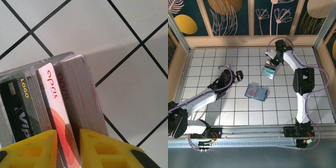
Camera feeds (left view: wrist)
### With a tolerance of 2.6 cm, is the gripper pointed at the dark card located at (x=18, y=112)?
No

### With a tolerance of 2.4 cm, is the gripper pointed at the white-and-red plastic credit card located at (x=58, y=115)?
Yes

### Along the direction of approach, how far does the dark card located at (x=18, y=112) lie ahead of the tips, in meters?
Approx. 0.028 m.

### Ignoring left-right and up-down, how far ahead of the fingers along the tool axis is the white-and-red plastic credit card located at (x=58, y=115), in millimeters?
Approximately 8 mm.

